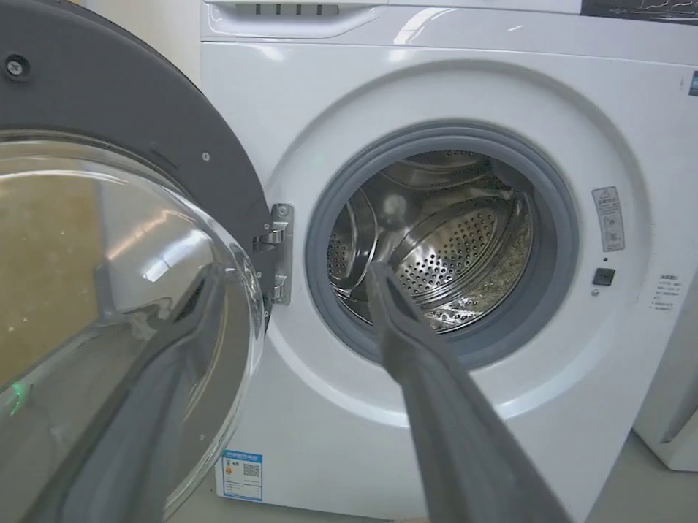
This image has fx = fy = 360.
> What distance is the surface at (x=467, y=234) from the camera at, in inches?
32.0
> Nearer to camera: the surface at (x=63, y=42), or the surface at (x=623, y=276)?
surface at (x=63, y=42)
> What's the range from the camera to the surface at (x=514, y=101), in inches?
16.0
> Which is closer to where the photo was taken from, the surface at (x=405, y=22) or the surface at (x=290, y=231)?
surface at (x=405, y=22)
